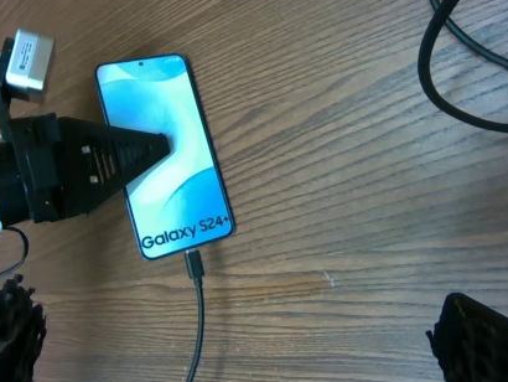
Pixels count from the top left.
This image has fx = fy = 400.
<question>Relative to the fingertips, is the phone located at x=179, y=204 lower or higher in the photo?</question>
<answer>In the photo, the phone located at x=179, y=204 appears higher than the fingertips.</answer>
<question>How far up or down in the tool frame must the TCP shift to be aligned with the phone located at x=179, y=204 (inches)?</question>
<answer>It's 3.5 in down in the gripper's frame.</answer>
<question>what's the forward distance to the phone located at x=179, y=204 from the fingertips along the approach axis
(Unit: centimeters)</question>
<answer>Looks like 20.5 cm.</answer>
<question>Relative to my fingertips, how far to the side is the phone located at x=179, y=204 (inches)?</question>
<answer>2.1 in to the left, more or less.</answer>
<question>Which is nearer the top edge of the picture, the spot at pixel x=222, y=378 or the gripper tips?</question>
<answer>The gripper tips are nearer the top of the picture than the spot at pixel x=222, y=378.</answer>
